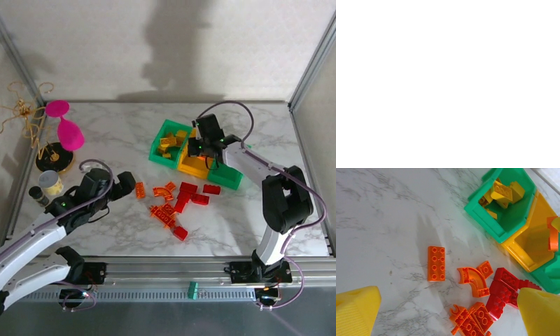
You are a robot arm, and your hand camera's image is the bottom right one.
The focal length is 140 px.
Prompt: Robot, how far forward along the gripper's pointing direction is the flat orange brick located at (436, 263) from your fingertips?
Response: 13.9 cm

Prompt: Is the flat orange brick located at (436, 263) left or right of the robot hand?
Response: Left

